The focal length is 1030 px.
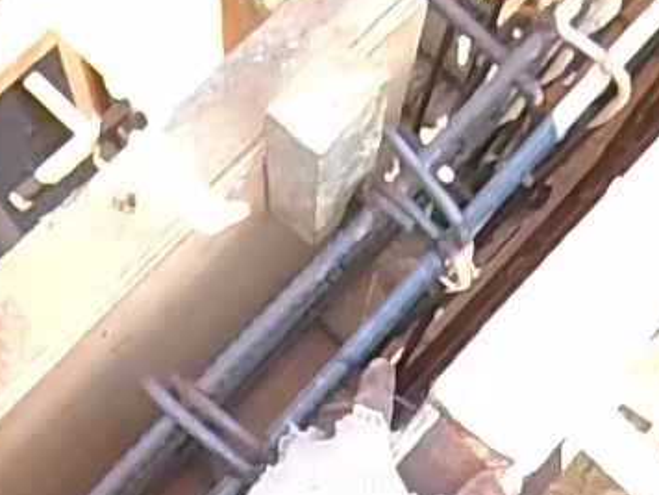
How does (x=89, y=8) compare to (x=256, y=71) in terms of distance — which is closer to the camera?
(x=256, y=71)

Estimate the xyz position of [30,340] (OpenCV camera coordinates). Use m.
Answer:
(-0.157, 0.049, 0.536)

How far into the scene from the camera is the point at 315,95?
1.622 feet

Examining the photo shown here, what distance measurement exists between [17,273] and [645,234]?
7.993ft

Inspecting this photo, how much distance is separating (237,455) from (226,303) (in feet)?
0.510

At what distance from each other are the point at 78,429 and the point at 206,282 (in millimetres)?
122

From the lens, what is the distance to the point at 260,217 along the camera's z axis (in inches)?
25.11

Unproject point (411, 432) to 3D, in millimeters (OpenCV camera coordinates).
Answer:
(41, 93, 514)

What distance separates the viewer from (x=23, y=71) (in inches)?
79.79

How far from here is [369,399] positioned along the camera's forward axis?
524mm

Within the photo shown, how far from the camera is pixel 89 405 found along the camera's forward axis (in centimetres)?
62.9

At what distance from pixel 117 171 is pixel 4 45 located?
1.598 m

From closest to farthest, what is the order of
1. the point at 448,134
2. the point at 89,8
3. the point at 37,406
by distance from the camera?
the point at 37,406
the point at 448,134
the point at 89,8

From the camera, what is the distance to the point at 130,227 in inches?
21.59

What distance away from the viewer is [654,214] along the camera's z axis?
271.3 centimetres

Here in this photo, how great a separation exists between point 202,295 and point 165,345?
4.3 cm

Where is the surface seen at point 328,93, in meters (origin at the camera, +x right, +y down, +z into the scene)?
(-0.001, -0.074, 0.494)

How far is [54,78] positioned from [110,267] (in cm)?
164.0

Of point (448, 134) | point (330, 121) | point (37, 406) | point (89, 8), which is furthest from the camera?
point (89, 8)

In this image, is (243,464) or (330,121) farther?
(243,464)

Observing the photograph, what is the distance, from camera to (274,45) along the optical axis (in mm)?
589

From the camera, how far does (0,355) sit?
0.532 m

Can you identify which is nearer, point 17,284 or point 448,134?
point 17,284
